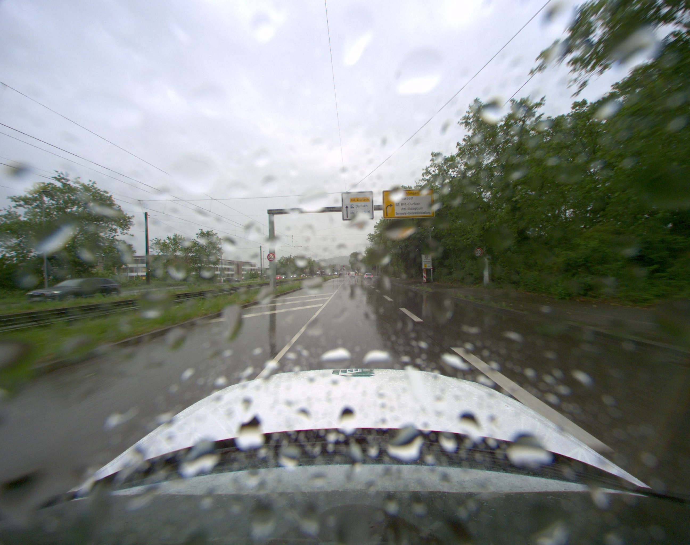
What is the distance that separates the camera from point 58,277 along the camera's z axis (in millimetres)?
28411

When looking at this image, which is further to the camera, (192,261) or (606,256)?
(192,261)

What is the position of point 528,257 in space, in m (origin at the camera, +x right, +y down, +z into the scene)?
(10.69, -0.81, 15.48)

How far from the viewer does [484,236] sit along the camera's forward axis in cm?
1876

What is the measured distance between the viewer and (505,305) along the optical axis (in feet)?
33.1

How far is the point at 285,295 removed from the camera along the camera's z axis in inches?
706

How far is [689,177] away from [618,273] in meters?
9.57

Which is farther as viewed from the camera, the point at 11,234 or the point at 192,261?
the point at 192,261

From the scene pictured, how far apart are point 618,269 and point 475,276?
10.8 metres

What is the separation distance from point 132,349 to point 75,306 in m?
11.7

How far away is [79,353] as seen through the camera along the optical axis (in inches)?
182

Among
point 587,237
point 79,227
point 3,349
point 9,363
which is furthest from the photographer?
point 79,227

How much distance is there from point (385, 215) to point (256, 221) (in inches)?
360

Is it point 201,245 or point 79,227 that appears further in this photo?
point 201,245

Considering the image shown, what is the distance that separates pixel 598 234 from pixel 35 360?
17367mm

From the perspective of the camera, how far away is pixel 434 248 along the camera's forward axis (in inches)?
1309

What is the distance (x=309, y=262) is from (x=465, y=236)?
569 inches

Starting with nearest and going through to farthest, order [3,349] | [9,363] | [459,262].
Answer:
[9,363], [3,349], [459,262]

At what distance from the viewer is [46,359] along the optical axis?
423cm

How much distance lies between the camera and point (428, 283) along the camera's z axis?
2891 cm

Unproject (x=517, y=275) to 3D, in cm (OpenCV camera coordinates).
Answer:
(957, 26, 1470)

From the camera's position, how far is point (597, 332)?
604cm

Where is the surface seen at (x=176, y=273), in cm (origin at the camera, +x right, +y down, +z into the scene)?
(-3540, 51, 5285)
